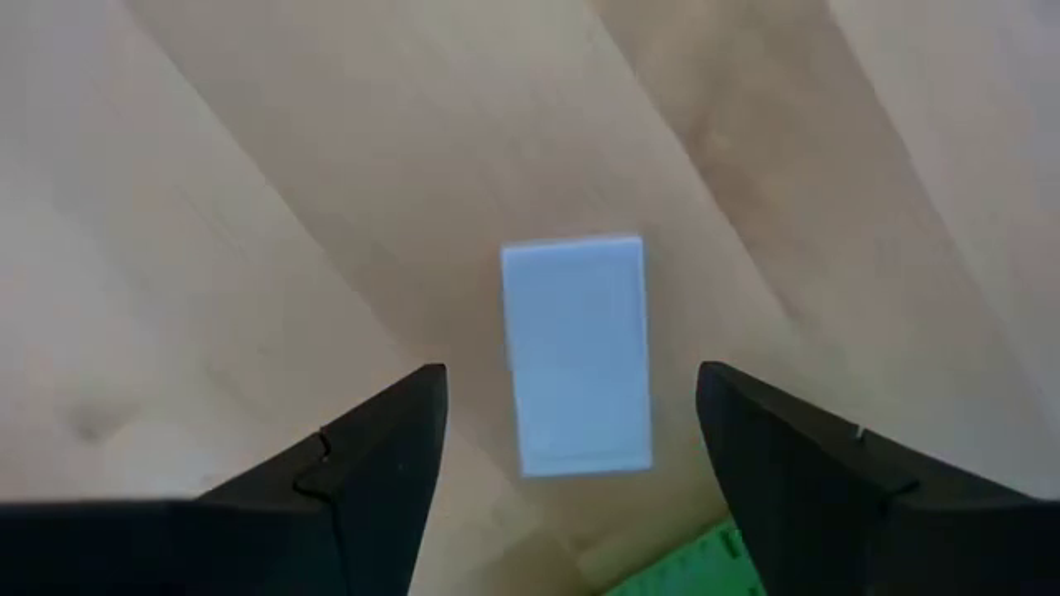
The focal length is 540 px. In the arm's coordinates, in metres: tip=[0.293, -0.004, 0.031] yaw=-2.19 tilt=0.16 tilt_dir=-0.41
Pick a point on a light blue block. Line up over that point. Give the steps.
Light blue block: pixel (575, 322)
Where the gripper would land: (573, 347)
Offset right in the image ≈ 0.001 m
Offset up in the image ≈ 0.007 m
Image right, in the arm's axes = (cos(yaw), sin(yaw)) = (cos(-2.19), sin(-2.19)) = (-0.580, -0.814)
Image up, in the arm's axes = (-sin(yaw), cos(yaw)) = (0.814, -0.580)
Move = offset right × image right + offset up × image up = 0.001 × (-0.580, -0.814) + 0.007 × (0.814, -0.580) = (0.005, -0.005) m
New position = tip + move = (0.293, -0.004) + (0.005, -0.005) = (0.298, -0.009) m
Distance to move = √(0.005² + (-0.005)²) = 0.007 m
Lined up already (within 0.02 m)? 0.007 < 0.02, so yes
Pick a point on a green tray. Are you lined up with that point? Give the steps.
Green tray: pixel (708, 570)
Where the gripper would land: (573, 347)
Offset right in the image ≈ 0.041 m
Offset up in the image ≈ -0.070 m
Image right, in the arm's axes = (cos(yaw), sin(yaw)) = (cos(-2.19), sin(-2.19)) = (-0.580, -0.814)
Image up, in the arm's axes = (-sin(yaw), cos(yaw)) = (0.814, -0.580)
Move = offset right × image right + offset up × image up = 0.041 × (-0.580, -0.814) + (-0.070) × (0.814, -0.580) = (-0.081, 0.007) m
New position = tip + move = (0.293, -0.004) + (-0.081, 0.007) = (0.212, 0.003) m
Distance to move = √((-0.081)² + 0.007²) = 0.081 m
Lined up (within 0.02 m)? 0.081 ≥ 0.02, so no
